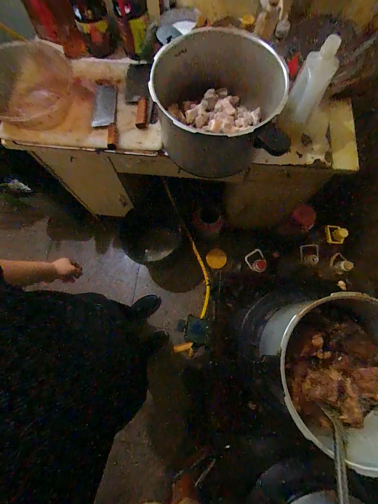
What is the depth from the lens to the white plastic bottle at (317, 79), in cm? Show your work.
Edge pixels: (337, 34), (291, 121)
True size parallel to the image plane ≈ 27.7 cm
Apparent size = sqrt((337 - 291)^2 + (121 - 34)^2) = 98 px
Focal length ≈ 220 px
Distance from the camera = focal length * true size / apparent size = 220 * 27.7 / 98 = 62.2 cm
